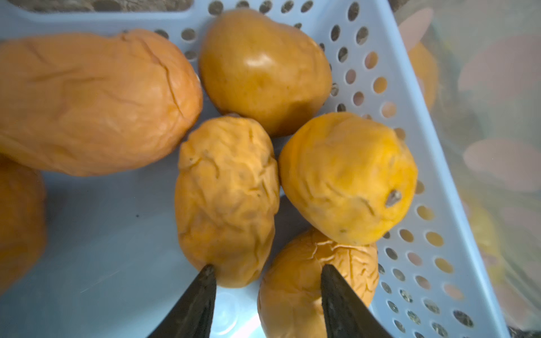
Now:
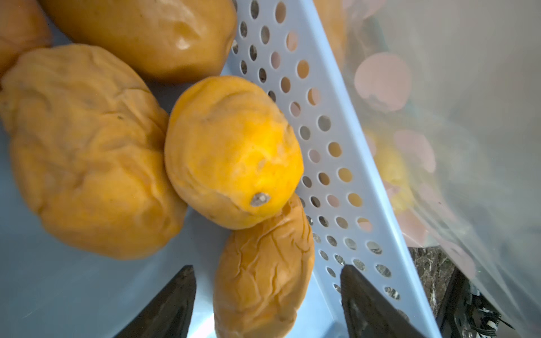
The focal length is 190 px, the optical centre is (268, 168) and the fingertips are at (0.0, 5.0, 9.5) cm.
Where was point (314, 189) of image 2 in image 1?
[392, 242]
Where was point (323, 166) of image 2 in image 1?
[407, 224]
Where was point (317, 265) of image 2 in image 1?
[380, 310]
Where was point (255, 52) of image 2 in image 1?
[337, 91]
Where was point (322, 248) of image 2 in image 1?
[392, 299]
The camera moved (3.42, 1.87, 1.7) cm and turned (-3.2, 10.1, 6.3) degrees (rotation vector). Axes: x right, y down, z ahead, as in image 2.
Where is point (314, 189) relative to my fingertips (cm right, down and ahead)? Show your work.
Match in image 1: (392, 242)
Lens distortion: small
Without the rotation = (392, 242) rotated by (3.2, -10.1, -6.3) degrees = (353, 213)
Disparity in x = 353 - 314 = 39 px
Pixels from centre = 353 - 268 = 85 px
Depth = (focal length * move right - pixels from centre * move ahead) / disparity = (190 * 3.42 - 85 * 1.7) / 39 = (649.8 - 144.5) / 39 = 505.3 / 39 = 13.0 cm
Right of the camera = (x - centre x) * depth / focal length = (314 - 268) * 13.0 / 190 = 3.1 cm
Down from the camera = (y - centre y) * depth / focal length = (189 - 168) * 13.0 / 190 = 1.4 cm
From the fingertips = (right, down, depth) - fingertips = (3.1, 1.4, 13.0) - (0.0, 5.0, 9.5) = (3.1, -3.6, 3.5) cm
Between the fingers? no
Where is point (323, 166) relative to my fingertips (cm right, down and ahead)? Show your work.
Match in image 1: (407, 224)
Lens distortion: small
Without the rotation = (407, 224) rotated by (3.2, -10.1, -6.3) degrees = (364, 196)
Disparity in x = 364 - 323 = 41 px
Pixels from centre = 364 - 268 = 96 px
Depth = (focal length * move right - pixels from centre * move ahead) / disparity = (190 * 3.42 - 96 * 1.7) / 41 = (649.8 - 163.2) / 41 = 486.6 / 41 = 11.9 cm
Right of the camera = (x - centre x) * depth / focal length = (323 - 268) * 11.9 / 190 = 3.4 cm
Down from the camera = (y - centre y) * depth / focal length = (166 - 168) * 11.9 / 190 = -0.1 cm
From the fingertips = (right, down, depth) - fingertips = (3.4, -0.1, 11.9) - (0.0, 5.0, 9.5) = (3.4, -5.1, 2.4) cm
Between the fingers? no
